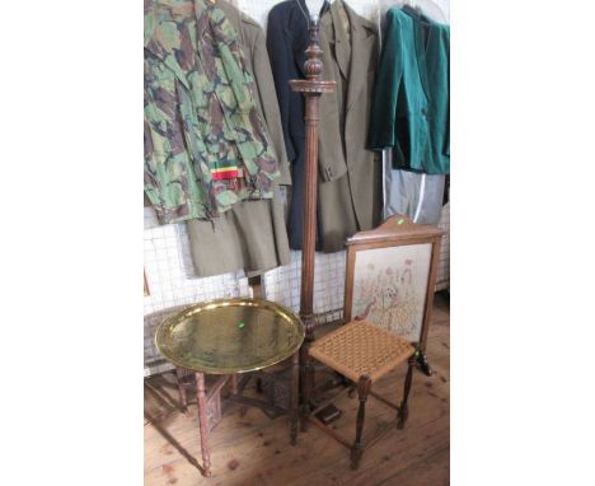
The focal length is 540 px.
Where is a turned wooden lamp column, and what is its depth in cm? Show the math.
Pixel: (309, 183)
Endpoints: (305, 409), (313, 15)
Span in the image = sqrt((313 - 305)^2 + (409 - 15)^2) = 394 px
Actual span: about 136.8 cm
Distance = focal length * actual span / span in the image = 540 * 136.8 / 394 = 187.5 cm
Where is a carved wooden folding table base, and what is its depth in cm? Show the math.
Pixel: (235, 388)
Endpoints: (182, 407), (296, 393)
Span in the image = sqrt((296 - 182)^2 + (407 - 393)^2) = 115 px
Actual span: about 45.8 cm
Distance = focal length * actual span / span in the image = 540 * 45.8 / 115 = 215.1 cm
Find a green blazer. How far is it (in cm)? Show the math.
Pixel: (413, 94)
Endpoints: (412, 14), (416, 171)
Span in the image = sqrt((416 - 412)^2 + (171 - 14)^2) = 157 px
Actual span: about 69.3 cm
Distance = focal length * actual span / span in the image = 540 * 69.3 / 157 = 238.4 cm
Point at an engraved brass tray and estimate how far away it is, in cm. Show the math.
Pixel: (230, 336)
Endpoints: (155, 341), (303, 330)
Span in the image = sqrt((303 - 155)^2 + (341 - 330)^2) = 148 px
Actual span: about 52.3 cm
Distance = focal length * actual span / span in the image = 540 * 52.3 / 148 = 190.8 cm
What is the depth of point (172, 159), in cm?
202.1
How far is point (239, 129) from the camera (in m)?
2.12
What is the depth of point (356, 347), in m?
1.99
